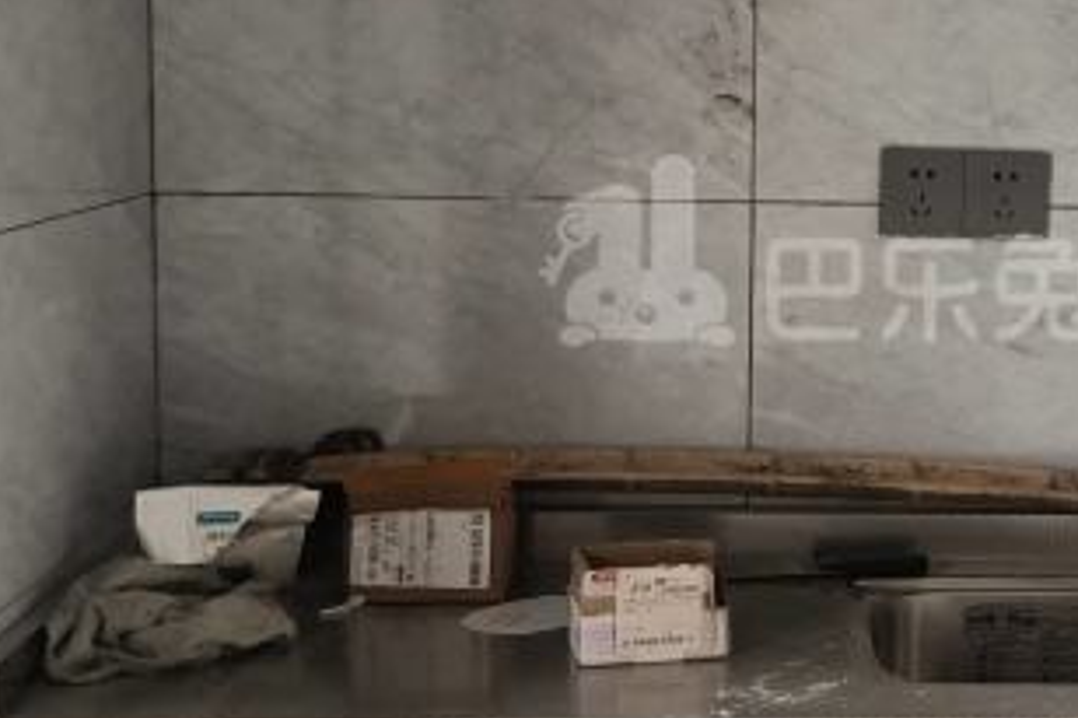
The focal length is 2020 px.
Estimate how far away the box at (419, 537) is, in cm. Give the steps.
Endpoints: (347, 527), (518, 527)
True span ≈ 16.6 cm
Span in the image = 518 - 347 = 171 px
Distance = focal length × true span / span in the image = 2020 × 16.6 / 171 = 196.1 cm
